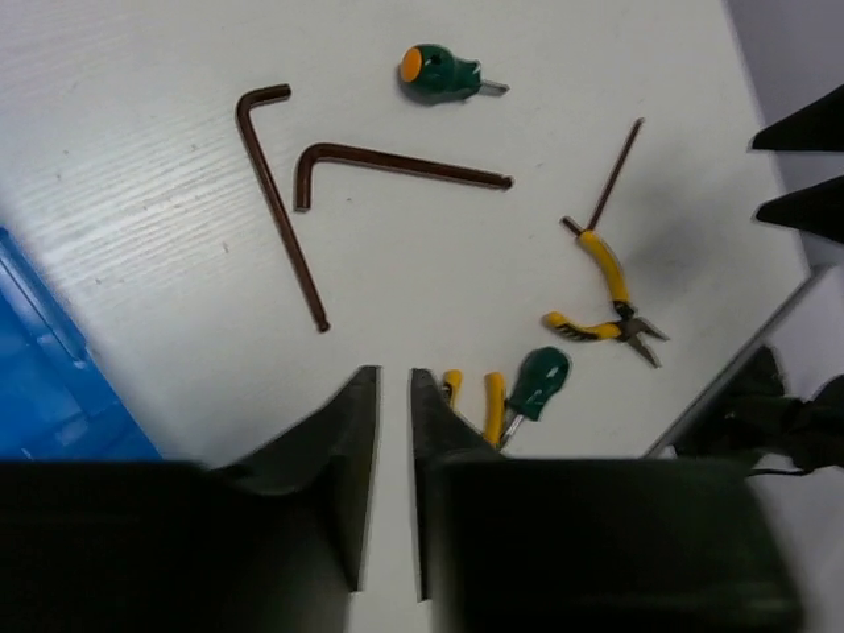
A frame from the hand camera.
If this image were rotated a full 360 degrees, on which side of the thin brown hex key at x=277, y=92 would the stubby green-handled screwdriver at x=543, y=372 be, right or left?
=> right
One person says the green screwdriver at x=435, y=73 is left of the thin brown hex key at x=277, y=92 in the camera view; another says right. Which word did the correct person use: right or left?
=> right
Reading the picture as a north-up map, is the thin brown hex key at x=277, y=92 further north than the stubby green-handled screwdriver at x=543, y=372?
=> yes
